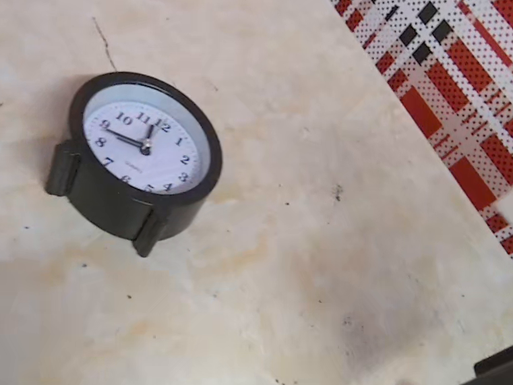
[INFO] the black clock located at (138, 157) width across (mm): 96
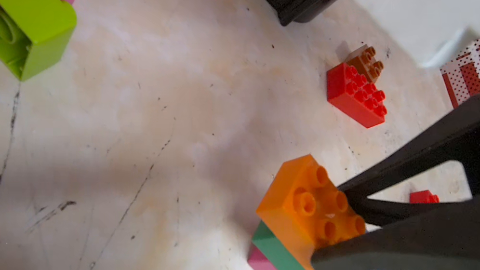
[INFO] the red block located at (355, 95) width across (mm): 35
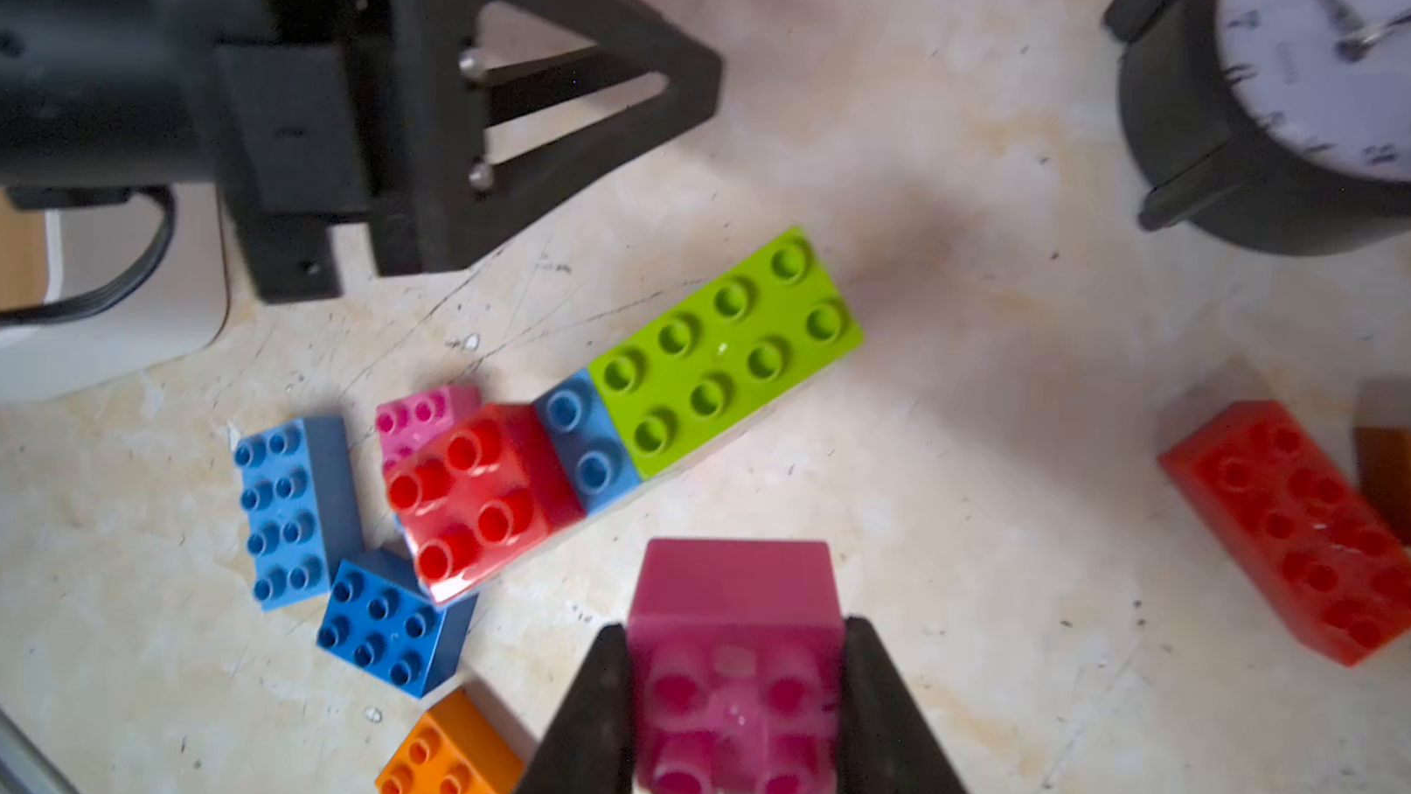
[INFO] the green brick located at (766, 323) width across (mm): 30
